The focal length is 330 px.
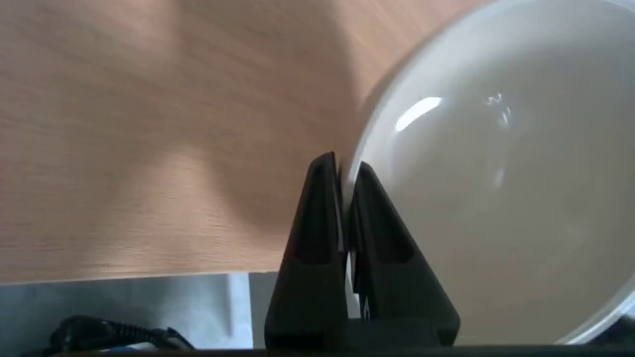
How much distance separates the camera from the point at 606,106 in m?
0.15

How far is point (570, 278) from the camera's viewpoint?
0.17 m

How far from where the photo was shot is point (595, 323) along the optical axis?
15.7 cm

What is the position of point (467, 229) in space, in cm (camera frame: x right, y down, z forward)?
(8.6, 2.6, 18.3)

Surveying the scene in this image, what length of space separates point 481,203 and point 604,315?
77mm

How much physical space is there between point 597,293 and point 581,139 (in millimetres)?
80

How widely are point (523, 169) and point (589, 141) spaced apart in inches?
1.29

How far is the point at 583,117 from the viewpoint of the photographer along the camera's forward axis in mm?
161

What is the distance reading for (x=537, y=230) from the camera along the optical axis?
0.601ft

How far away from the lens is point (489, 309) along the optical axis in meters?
0.17

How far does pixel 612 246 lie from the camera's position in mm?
165

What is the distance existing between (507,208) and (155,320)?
0.88m

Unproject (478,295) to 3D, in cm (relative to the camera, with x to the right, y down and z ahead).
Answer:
(8.8, 6.1, 17.4)

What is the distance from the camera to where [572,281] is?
6.73 inches

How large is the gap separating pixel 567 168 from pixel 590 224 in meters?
0.03

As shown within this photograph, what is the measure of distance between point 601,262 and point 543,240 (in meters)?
0.03

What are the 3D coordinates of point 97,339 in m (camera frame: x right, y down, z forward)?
(-0.391, 0.277, 0.565)

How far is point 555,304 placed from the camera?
0.17 metres
